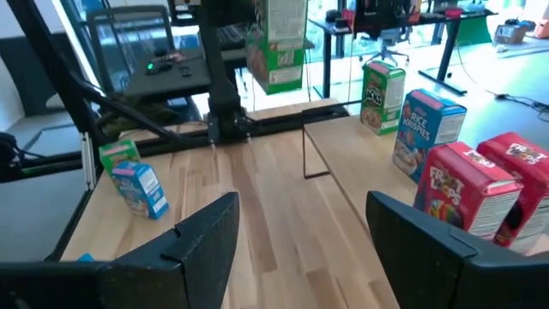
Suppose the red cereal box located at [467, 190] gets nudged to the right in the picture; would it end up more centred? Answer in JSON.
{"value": "no"}
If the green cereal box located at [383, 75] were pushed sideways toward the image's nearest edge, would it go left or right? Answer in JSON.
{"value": "right"}
